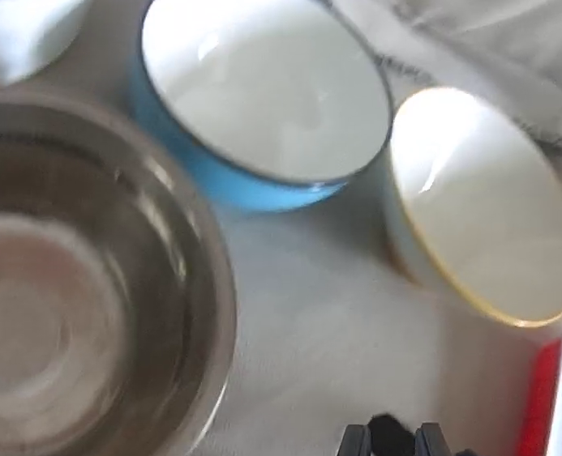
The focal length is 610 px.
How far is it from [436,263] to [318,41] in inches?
5.77

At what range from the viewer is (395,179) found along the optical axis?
0.987ft

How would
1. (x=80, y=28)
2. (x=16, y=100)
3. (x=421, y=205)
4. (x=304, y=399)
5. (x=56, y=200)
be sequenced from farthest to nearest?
(x=421, y=205) > (x=80, y=28) > (x=304, y=399) > (x=56, y=200) > (x=16, y=100)

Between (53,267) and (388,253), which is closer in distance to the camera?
(53,267)

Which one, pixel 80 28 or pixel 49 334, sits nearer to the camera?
pixel 49 334

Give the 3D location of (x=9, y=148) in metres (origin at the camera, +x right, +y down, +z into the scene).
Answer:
(-0.118, -0.036, 0.242)

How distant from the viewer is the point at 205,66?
13.29 inches

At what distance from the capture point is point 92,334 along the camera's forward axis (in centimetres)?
25.7

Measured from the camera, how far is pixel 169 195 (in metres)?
0.250

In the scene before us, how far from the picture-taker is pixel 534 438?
0.336 meters

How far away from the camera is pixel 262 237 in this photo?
0.334m

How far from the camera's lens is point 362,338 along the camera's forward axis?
332 mm

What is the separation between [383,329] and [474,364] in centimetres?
7.1

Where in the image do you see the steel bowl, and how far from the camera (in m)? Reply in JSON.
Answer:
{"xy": [6, 308], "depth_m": 0.247}

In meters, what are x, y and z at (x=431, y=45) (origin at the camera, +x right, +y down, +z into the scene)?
(0.128, -0.165, 0.512)

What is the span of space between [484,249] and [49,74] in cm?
29.9

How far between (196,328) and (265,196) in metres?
0.068

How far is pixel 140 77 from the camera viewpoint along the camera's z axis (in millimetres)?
261
